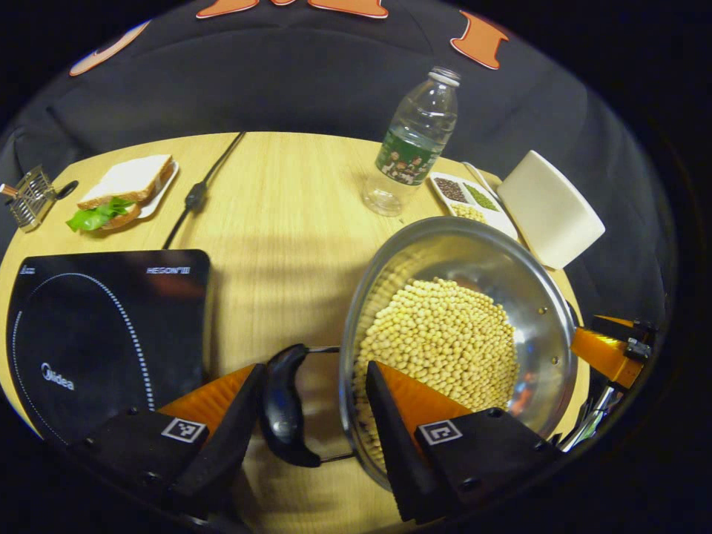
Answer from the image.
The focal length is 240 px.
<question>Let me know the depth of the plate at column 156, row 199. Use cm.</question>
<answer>19.5 cm</answer>
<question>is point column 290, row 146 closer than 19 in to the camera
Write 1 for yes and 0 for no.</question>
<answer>1</answer>
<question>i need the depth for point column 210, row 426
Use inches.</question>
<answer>2.3 in</answer>
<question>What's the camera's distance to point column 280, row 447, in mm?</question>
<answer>84 mm</answer>
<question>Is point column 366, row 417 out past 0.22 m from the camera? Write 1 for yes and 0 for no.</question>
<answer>0</answer>
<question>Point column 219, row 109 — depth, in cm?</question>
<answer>31.5 cm</answer>
